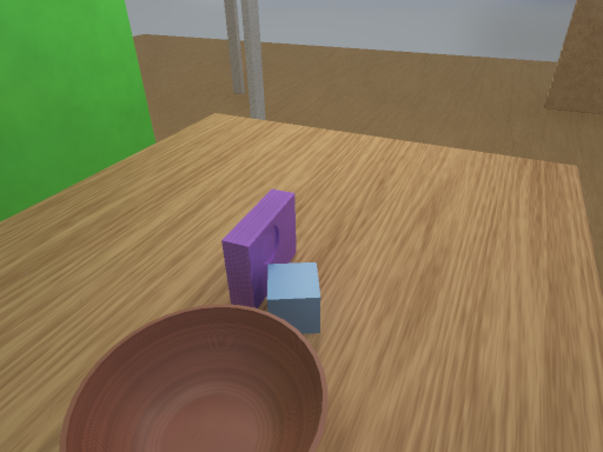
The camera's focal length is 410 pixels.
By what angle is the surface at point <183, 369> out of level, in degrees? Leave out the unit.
44
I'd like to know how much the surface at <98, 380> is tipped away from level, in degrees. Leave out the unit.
71
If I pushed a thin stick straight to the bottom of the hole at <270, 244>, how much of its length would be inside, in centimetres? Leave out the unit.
0.4
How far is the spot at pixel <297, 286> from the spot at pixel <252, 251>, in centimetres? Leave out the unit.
4.4
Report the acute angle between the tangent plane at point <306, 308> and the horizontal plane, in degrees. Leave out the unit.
90
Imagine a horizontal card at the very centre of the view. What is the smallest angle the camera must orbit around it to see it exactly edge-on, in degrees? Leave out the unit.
33
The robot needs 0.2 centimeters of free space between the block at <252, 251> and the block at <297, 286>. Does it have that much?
yes
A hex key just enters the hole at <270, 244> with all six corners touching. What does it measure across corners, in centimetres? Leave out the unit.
3.4
